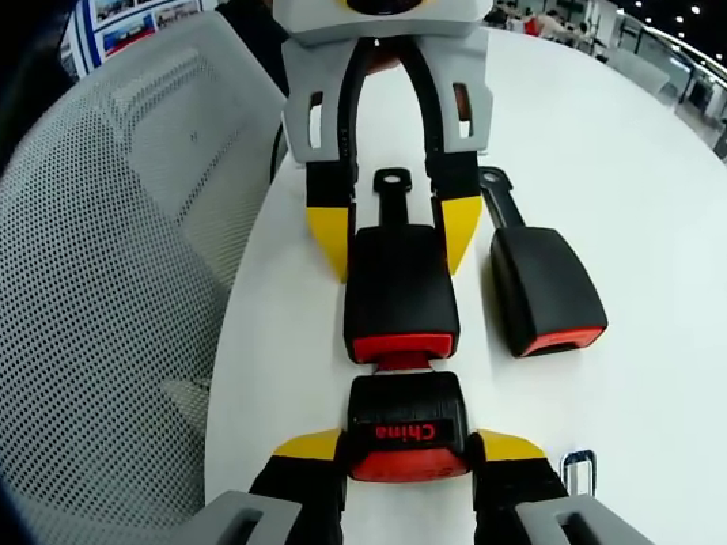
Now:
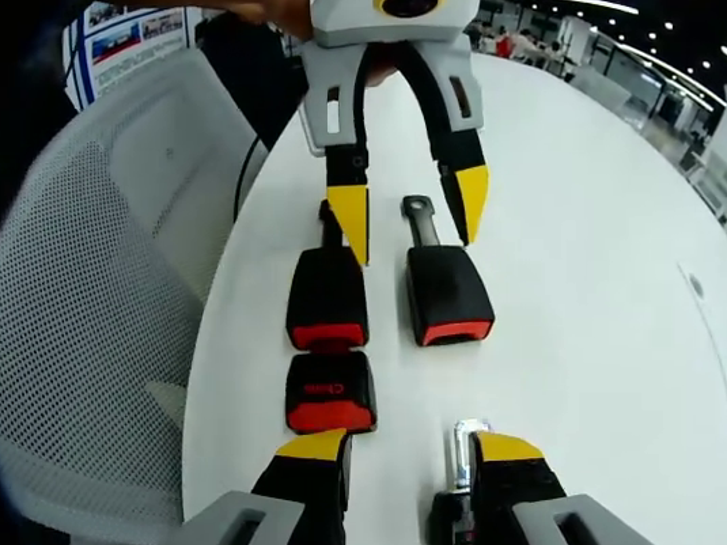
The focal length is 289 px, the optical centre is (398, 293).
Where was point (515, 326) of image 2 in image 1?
[613, 329]
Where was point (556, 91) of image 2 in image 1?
[596, 71]
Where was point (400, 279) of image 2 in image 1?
[482, 268]
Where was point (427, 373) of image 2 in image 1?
[523, 392]
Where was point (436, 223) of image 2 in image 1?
[515, 201]
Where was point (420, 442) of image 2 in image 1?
hidden
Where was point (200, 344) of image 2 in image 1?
[221, 354]
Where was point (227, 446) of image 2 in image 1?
hidden
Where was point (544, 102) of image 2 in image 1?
[588, 81]
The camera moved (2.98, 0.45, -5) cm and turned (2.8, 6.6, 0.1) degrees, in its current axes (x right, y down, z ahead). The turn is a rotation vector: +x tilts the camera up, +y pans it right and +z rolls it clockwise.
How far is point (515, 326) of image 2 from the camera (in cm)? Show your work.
Match in image 1: (613, 329)
Lens distortion: too large to triangulate
Estimated depth ≈ 21.2 cm
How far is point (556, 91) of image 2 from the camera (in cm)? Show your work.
Match in image 1: (596, 71)
Lens distortion: too large to triangulate
Estimated depth ≈ 78.9 cm
